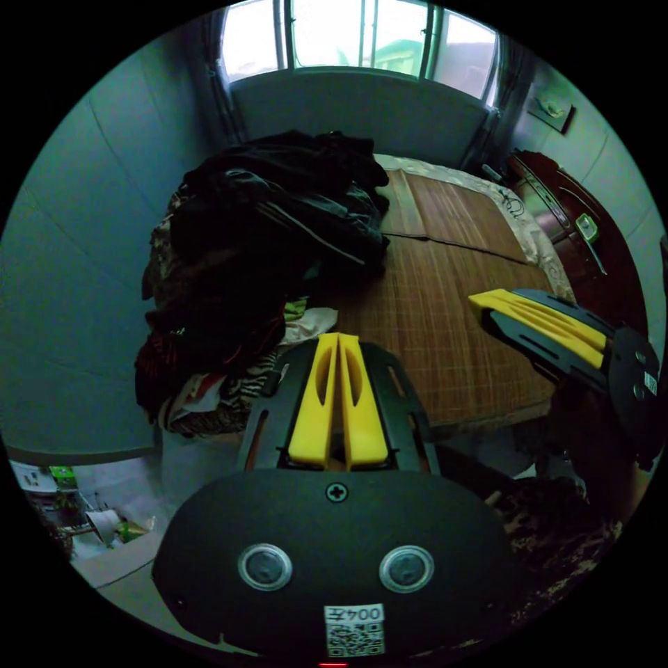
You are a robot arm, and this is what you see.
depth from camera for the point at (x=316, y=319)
75.8 centimetres

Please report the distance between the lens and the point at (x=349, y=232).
71.1 centimetres

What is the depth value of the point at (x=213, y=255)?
58.1 centimetres

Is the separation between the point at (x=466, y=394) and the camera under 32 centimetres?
no

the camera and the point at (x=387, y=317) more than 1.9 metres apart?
no

